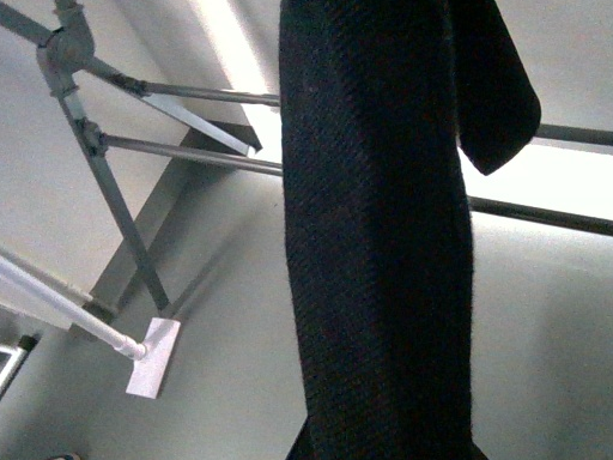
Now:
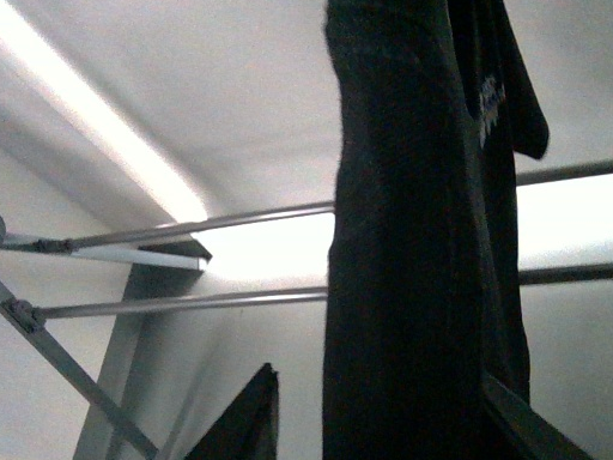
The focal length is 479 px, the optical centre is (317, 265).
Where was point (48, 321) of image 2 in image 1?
[110, 149]
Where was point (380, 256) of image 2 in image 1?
moved
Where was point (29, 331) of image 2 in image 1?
[91, 154]
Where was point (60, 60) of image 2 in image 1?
out of view
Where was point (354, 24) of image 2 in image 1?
moved
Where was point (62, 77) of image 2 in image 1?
out of view
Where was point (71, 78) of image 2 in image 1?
out of view
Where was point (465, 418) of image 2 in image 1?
on the gripper
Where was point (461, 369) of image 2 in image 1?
on the gripper
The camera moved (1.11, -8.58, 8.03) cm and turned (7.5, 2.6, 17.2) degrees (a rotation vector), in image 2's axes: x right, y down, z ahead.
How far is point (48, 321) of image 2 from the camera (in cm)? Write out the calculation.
In image 1: (110, 149)
Lens distortion: small
Corrected for the turn = (110, 149) rotated by (-7.5, -2.6, -17.2) degrees = (71, 280)
Shift in y = 280 - 321 = -41 px
Pixels from centre = 280 - 265 = 15 px
Depth = (focal length * move down - pixels from centre * move ahead) / shift = (479 * (-8.58) - 15 * 8.03) / (-41) = (-4109.82 - 120.45) / (-41) = -4230.27 / (-41) = 103.2 cm
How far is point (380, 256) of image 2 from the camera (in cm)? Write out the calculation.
In image 1: it moved, so can't triangulate
Depth by eye ≈ 7.9 cm
